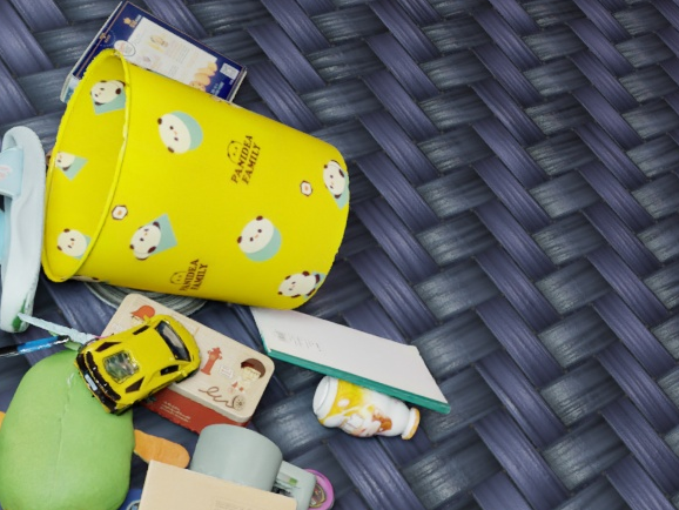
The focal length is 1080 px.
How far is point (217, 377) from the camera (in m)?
1.05
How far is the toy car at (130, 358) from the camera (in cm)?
99.8
